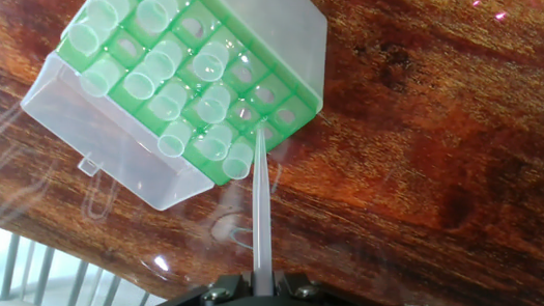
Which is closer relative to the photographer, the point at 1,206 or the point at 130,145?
the point at 130,145

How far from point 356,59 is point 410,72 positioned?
0.04 m

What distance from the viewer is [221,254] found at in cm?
50.3

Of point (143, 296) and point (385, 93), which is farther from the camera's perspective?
point (143, 296)

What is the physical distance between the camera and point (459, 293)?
0.51m

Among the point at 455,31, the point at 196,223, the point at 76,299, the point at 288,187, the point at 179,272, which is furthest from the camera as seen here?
the point at 76,299

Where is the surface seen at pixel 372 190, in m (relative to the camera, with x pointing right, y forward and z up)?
(0.095, 0.442, -0.035)

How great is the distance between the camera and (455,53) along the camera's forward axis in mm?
366

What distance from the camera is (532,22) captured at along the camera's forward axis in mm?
349

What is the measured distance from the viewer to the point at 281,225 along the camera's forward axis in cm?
47.5

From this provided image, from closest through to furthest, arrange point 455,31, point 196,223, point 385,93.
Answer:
point 455,31, point 385,93, point 196,223

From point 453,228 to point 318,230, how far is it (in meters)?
0.13

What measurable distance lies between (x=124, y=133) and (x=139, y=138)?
0.01m

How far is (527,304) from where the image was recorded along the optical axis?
0.51m

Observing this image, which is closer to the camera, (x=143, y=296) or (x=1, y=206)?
(x=1, y=206)

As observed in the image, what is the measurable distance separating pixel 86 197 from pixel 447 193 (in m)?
0.35

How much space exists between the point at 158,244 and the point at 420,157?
0.28m

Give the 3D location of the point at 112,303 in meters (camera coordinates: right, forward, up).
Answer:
(-0.190, 0.561, -0.179)

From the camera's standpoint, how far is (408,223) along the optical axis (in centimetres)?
46.1

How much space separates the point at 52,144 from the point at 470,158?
38.5 cm

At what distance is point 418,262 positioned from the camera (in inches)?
19.19

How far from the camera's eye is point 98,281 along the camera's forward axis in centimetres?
54.2

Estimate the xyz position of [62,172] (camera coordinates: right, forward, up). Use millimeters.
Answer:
(-205, 461, -19)
